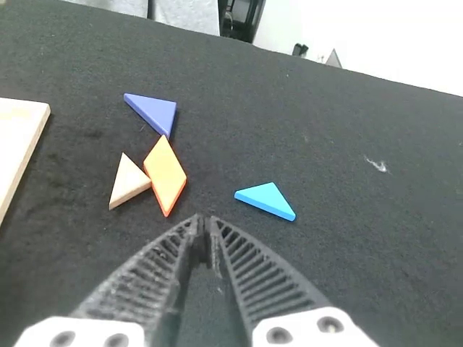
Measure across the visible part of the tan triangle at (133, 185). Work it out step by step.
True size ≈ 2.3 cm
Edges: (115, 180), (147, 189)
Size in the image = √((147 - 115)² + (189 - 180)²) = 33 px
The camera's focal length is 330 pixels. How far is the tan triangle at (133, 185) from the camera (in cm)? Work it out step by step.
Depth = focal length × true size / size in the image = 330 × 2.3 / 33 = 23.0 cm
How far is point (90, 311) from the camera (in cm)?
8.4
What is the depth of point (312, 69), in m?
0.431
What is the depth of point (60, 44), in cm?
34.0
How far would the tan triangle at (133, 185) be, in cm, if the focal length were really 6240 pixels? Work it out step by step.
Depth = focal length × true size / size in the image = 6240 × 2.3 / 33 = 434.9 cm
